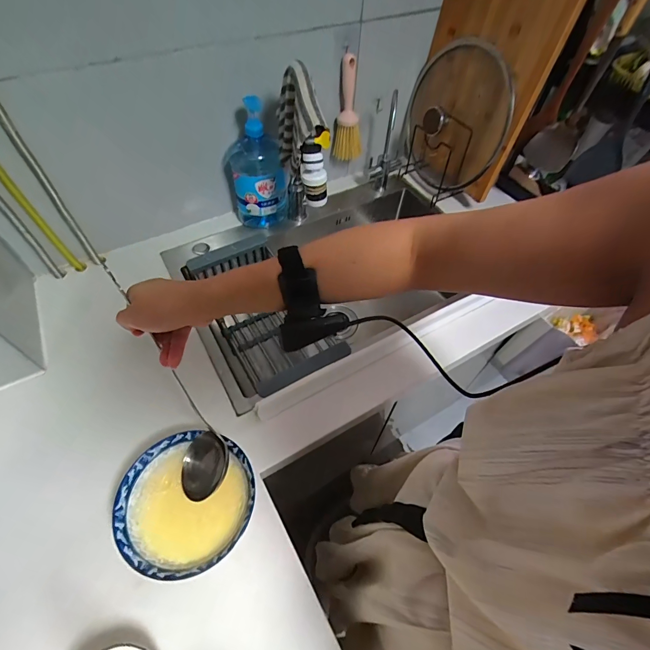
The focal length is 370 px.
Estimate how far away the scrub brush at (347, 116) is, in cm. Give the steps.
Edges: (355, 56), (344, 162)
Physical size across the view ≈ 25.0 cm
Apparent size = √((355 - 344)² + (162 - 56)²) = 107 px
Distance = focal length · physical size / apparent size = 370 · 25.0 / 107 = 86.4 cm
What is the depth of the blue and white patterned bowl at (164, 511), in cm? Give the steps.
Edges: (183, 431), (183, 579)
Physical size across the view ≈ 21.0 cm
Apparent size = 579 - 431 = 148 px
Distance = focal length · physical size / apparent size = 370 · 21.0 / 148 = 52.5 cm
